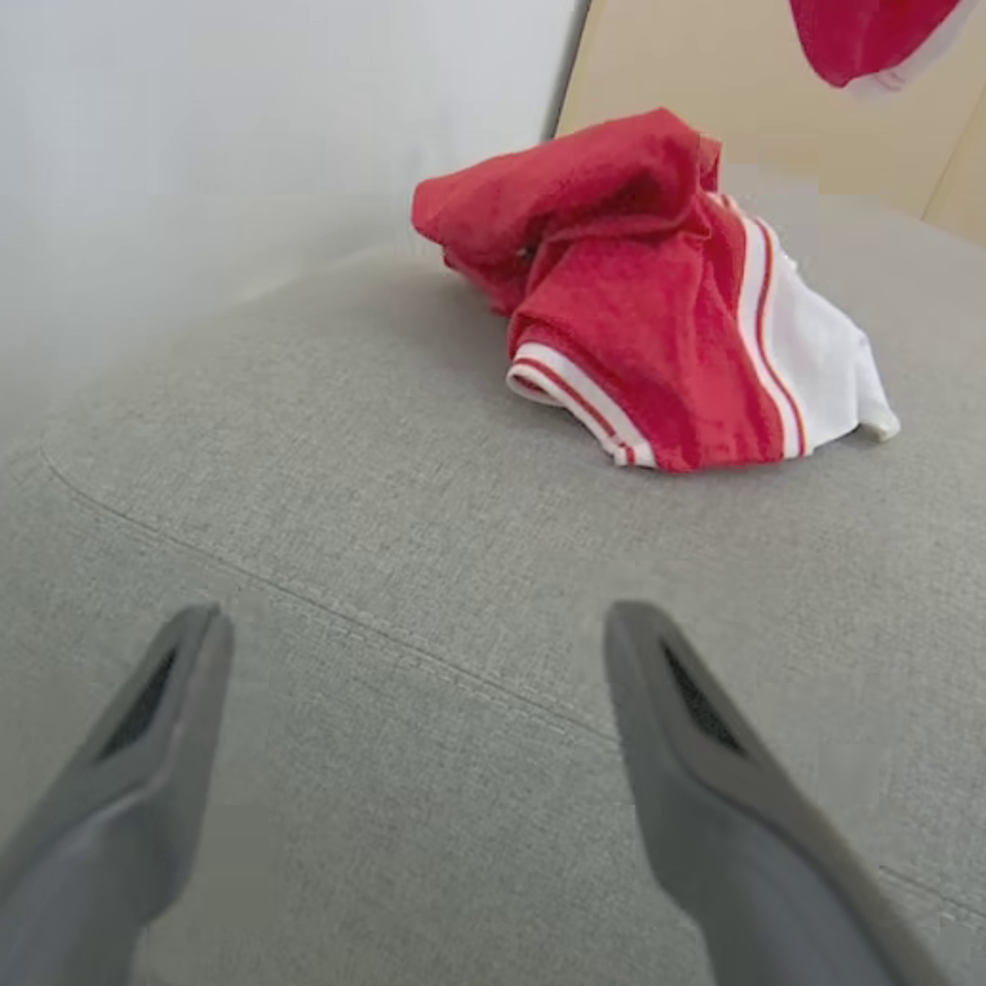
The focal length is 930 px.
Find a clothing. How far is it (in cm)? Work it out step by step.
Position in the image: (683, 340)
Opposite edges: (556, 140), (747, 461)
Span in the image = √((747 − 556)² + (461 − 140)²) = 374 px
Real span ≈ 15.4 cm
Depth = focal length × real span ÷ span in the image = 930 × 15.4 ÷ 374 = 38.3 cm
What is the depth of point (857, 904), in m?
0.065
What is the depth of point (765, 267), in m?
0.398
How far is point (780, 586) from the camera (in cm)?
34.5
